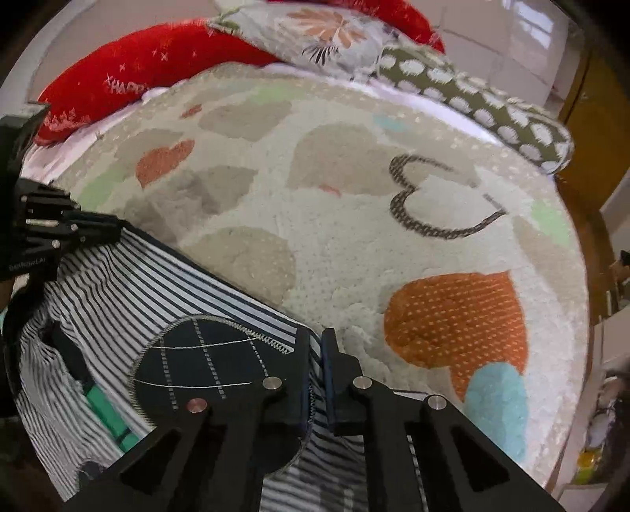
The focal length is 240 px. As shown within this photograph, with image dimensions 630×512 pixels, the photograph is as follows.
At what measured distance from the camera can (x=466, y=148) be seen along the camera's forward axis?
0.249m

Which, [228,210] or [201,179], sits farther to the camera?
[201,179]

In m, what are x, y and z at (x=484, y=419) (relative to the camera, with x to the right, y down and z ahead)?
(0.109, 0.093, 0.101)

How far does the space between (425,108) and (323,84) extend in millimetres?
180

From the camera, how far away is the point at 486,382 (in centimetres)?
11.2

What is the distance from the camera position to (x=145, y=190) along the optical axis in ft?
0.674

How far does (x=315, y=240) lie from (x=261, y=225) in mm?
43

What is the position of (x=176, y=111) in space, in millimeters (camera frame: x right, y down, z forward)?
(-234, -278, 304)

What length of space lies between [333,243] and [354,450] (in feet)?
0.434

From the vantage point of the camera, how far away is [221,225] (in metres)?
0.178

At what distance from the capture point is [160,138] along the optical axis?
26.0cm

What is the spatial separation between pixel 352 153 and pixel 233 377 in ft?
0.713

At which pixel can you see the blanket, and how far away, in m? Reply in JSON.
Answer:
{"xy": [374, 236], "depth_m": 0.170}

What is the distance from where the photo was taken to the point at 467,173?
8.28 inches

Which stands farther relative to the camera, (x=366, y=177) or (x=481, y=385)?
(x=366, y=177)

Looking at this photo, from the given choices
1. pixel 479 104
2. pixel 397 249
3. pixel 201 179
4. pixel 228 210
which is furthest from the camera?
pixel 479 104

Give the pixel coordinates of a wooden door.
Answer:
(591, 99)

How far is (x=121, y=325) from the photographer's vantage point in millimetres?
131

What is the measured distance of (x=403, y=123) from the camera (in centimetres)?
26.3
